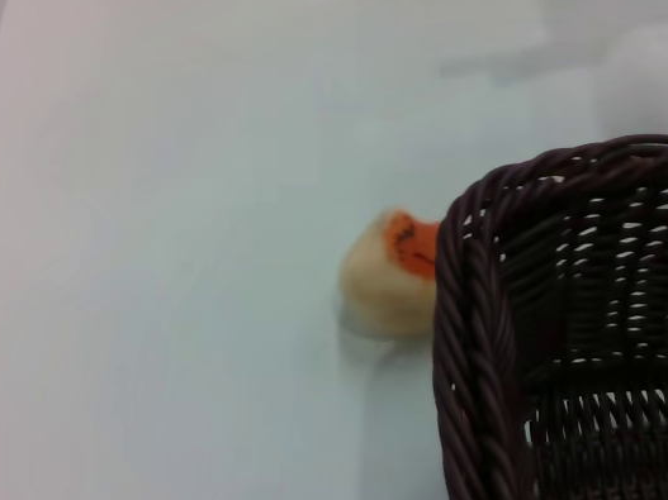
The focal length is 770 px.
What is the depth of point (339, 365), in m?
0.394
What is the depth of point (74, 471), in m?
0.392
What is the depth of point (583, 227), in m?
0.276
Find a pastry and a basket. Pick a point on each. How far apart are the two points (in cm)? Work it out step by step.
Pastry: pixel (383, 281), depth ≈ 36.4 cm
Basket: pixel (579, 376), depth ≈ 34.1 cm
Difference across the image ≈ 9.4 cm
Depth difference = 36.4 − 34.1 = 2.3 cm
Straight-line distance = √(difference across the image² + depth difference²) = √(9.4² + 2.3²) = 9.7 cm
